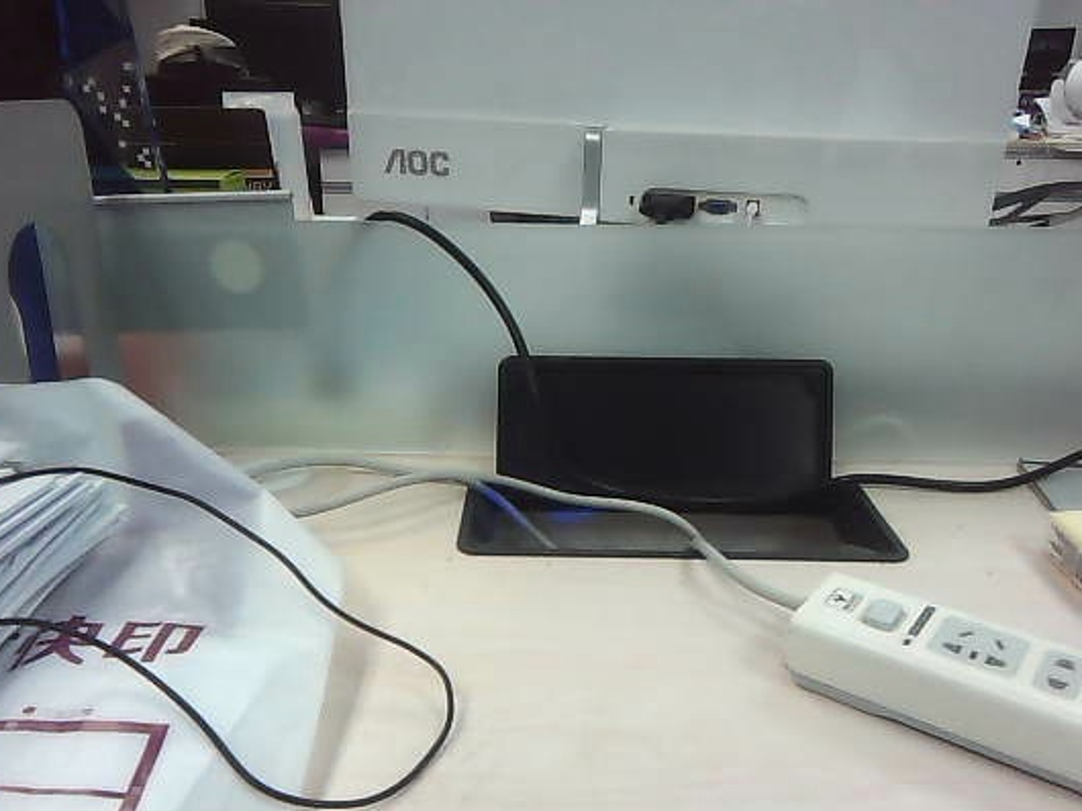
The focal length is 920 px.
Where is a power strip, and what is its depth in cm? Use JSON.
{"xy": [1050, 709], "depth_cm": 36.0}
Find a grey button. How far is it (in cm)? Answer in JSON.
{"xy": [882, 613], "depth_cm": 41.8}
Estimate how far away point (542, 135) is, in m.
0.767
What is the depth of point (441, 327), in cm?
63.2
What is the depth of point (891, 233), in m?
0.601
